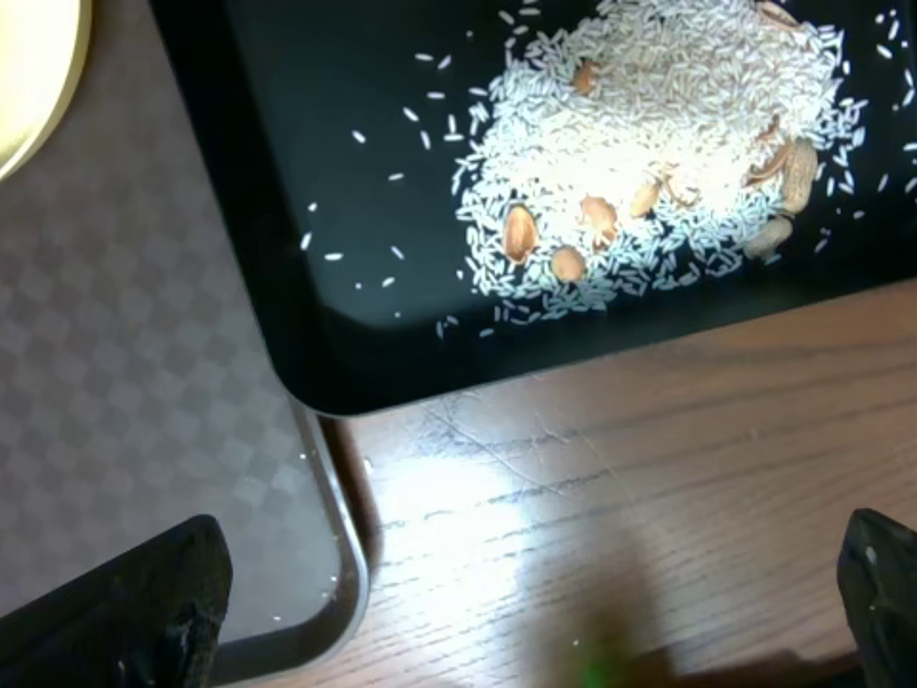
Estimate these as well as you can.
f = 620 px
Determine the displacement, expressed in the gripper frame, that brings the fingertips to the black tray at (300,73).
left by 8.4 centimetres / up by 6.6 centimetres / forward by 18.0 centimetres

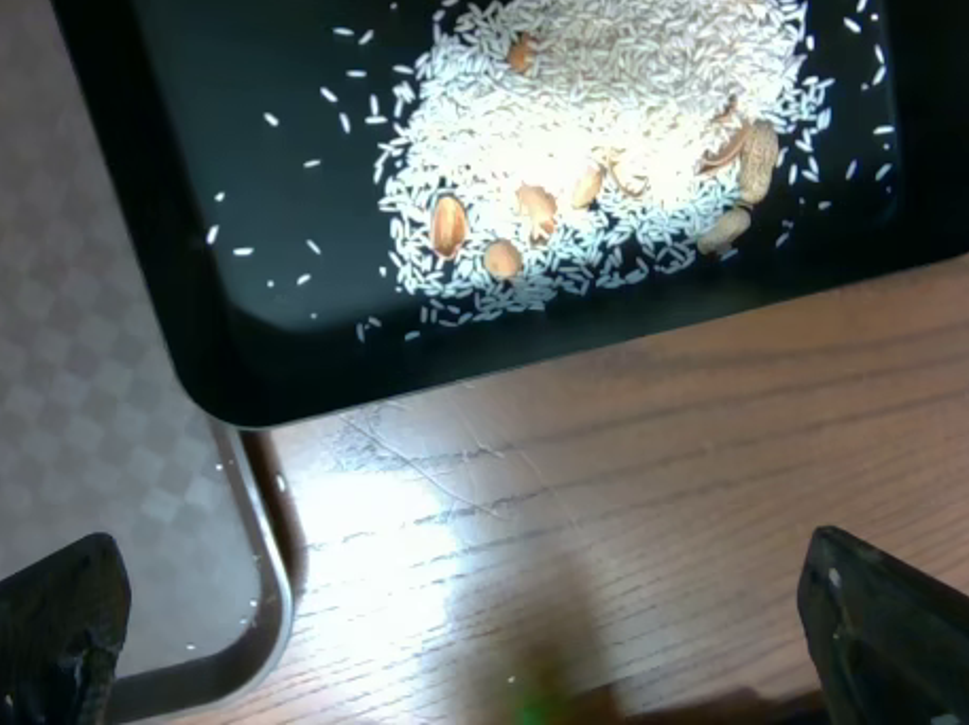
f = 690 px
Determine the displacement, expressed in the gripper frame, that brings the fingertips to the black tray at (204,49).
left by 8.4 centimetres / up by 6.4 centimetres / forward by 18.0 centimetres

